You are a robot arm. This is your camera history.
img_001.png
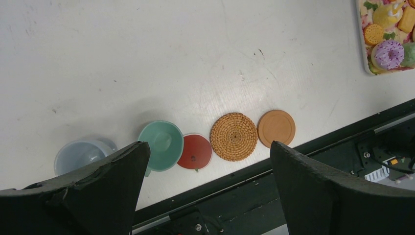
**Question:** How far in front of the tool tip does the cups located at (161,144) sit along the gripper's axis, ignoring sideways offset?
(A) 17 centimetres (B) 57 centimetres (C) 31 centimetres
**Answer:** (A)

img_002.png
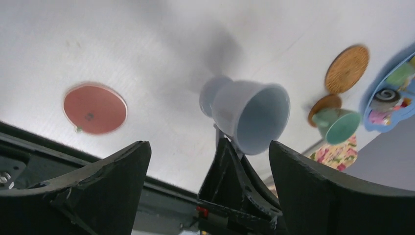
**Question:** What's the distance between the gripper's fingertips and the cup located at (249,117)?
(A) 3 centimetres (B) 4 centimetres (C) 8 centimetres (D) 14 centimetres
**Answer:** (D)

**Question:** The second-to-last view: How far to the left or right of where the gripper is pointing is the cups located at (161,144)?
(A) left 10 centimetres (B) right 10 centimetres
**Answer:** (A)

